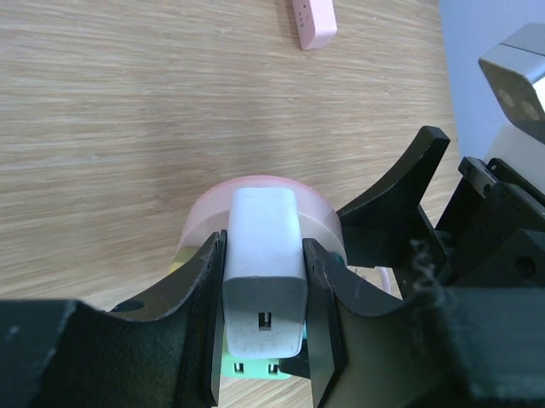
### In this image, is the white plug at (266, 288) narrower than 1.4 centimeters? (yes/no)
no

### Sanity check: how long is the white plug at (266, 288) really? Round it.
I'd put the white plug at (266, 288) at 7 centimeters.

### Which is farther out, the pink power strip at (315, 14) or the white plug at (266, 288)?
The pink power strip is more distant.

